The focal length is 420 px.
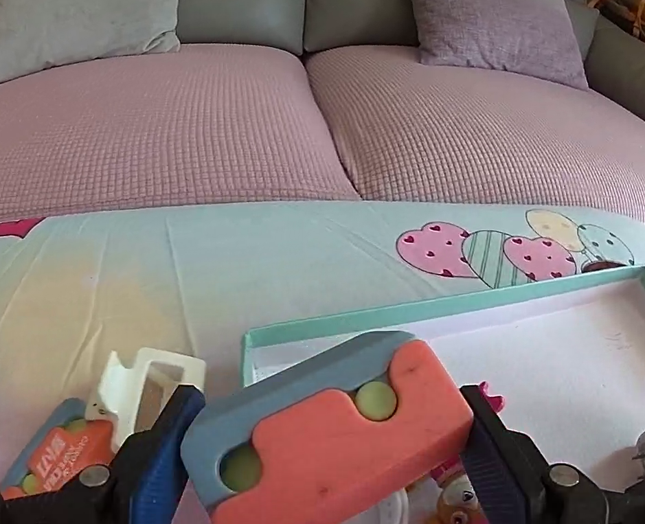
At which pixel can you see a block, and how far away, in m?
(327, 446), 0.092 m

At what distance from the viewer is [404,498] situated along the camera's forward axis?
0.483ft

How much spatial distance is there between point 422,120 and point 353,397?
0.433 meters

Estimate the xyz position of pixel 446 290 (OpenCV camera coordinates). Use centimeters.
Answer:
(7.9, 1.7, 26.0)

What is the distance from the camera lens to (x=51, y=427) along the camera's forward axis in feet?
0.512

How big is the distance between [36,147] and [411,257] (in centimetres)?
40.6

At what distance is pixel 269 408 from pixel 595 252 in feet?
1.058

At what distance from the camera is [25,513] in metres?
0.059

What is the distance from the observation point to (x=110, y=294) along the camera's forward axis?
0.237m

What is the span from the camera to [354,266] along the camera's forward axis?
27.2 cm

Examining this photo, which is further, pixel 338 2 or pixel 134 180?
pixel 338 2

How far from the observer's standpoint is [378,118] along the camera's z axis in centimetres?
49.0

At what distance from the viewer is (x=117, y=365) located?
0.528 ft

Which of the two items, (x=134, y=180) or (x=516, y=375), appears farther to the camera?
(x=134, y=180)

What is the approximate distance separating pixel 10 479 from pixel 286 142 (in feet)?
1.240

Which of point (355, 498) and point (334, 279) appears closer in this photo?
point (355, 498)

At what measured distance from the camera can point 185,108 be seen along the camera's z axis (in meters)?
0.447

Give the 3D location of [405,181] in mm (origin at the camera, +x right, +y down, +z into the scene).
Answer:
(83, -81, 412)
